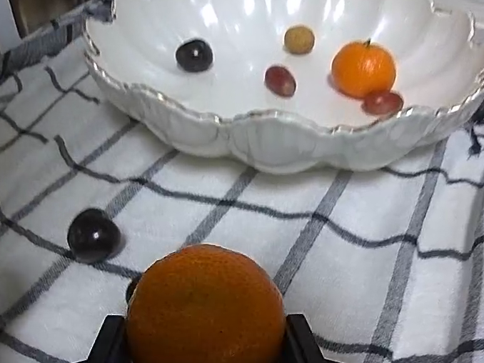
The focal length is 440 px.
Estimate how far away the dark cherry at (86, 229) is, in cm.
22.8
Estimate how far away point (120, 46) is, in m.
0.308
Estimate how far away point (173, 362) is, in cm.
10.2
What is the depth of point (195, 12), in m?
0.365
